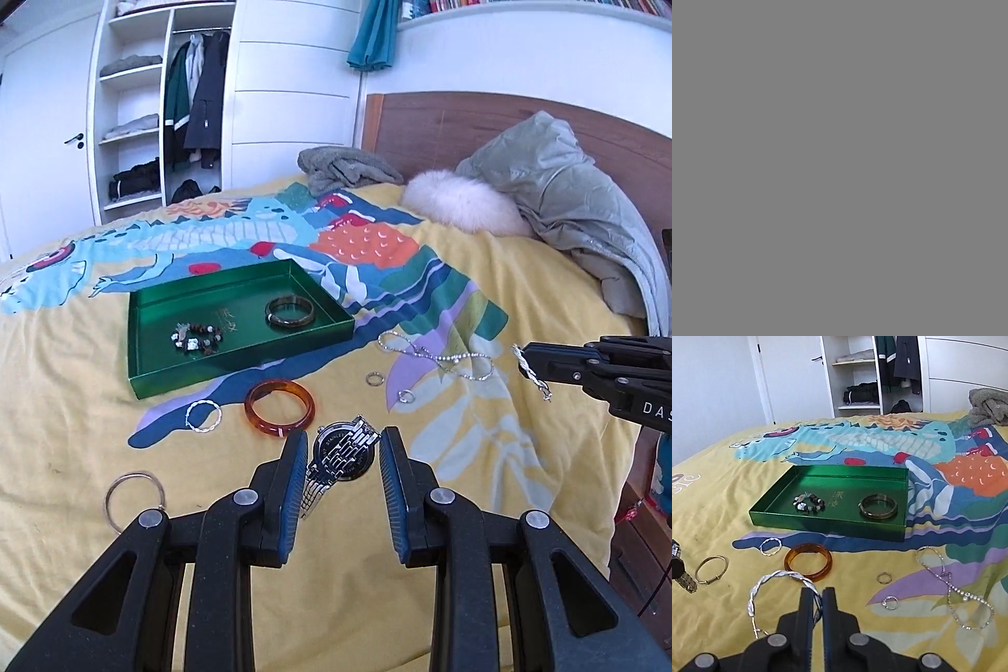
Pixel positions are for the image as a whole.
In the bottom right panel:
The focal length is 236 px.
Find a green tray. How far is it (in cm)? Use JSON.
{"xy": [827, 526], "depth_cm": 41.0}
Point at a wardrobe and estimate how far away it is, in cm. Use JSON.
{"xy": [879, 342], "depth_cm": 125.1}
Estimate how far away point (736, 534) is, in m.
0.47
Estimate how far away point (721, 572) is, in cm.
38.9
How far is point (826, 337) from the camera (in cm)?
135.5
